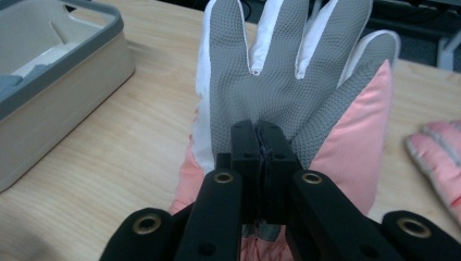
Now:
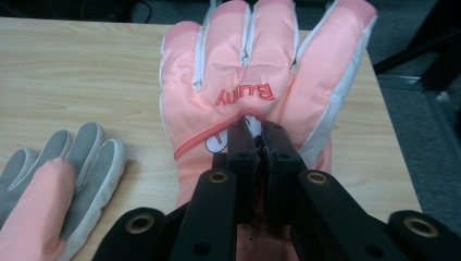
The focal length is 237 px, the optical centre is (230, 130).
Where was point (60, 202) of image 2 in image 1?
hidden
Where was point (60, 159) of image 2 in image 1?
hidden
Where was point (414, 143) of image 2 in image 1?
out of view
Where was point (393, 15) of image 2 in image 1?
out of view
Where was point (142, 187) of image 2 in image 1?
hidden
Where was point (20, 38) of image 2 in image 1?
[190, 26]
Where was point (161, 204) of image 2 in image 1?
hidden
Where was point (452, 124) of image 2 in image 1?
out of view
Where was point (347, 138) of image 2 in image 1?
out of view
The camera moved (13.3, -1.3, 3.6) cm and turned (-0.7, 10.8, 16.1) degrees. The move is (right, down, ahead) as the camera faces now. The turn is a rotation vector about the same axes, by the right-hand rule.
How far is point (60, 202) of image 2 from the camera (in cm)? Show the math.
In image 1: hidden, so can't triangulate
Depth ≈ 17.7 cm
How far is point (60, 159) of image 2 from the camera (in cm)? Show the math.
In image 1: hidden, so can't triangulate
Depth ≈ 18.8 cm
